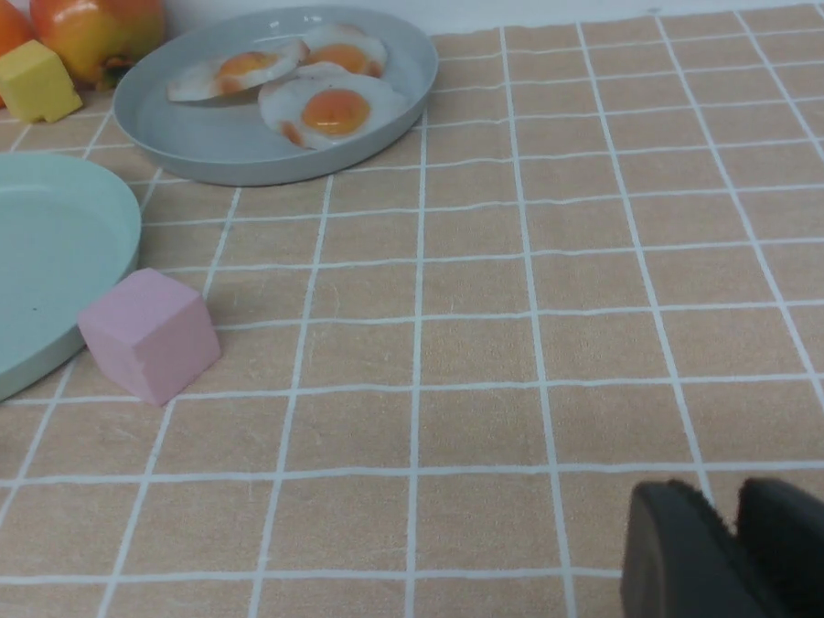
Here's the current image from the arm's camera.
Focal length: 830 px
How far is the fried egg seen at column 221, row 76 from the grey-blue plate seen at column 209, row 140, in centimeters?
around 4.9 cm

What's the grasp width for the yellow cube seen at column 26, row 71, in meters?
around 0.039 m

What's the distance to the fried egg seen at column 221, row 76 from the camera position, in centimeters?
around 49.1 cm

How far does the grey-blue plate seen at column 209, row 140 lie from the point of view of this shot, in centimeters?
around 46.8 cm

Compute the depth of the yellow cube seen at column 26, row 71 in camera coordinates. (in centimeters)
around 48.3 cm

